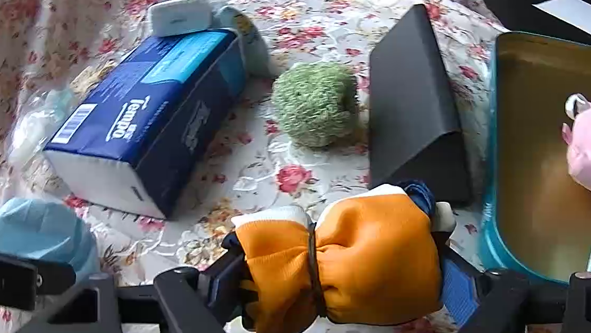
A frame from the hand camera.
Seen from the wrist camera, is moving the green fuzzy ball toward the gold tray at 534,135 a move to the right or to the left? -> right
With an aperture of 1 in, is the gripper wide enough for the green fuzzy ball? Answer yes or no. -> no
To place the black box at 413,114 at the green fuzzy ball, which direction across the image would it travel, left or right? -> left
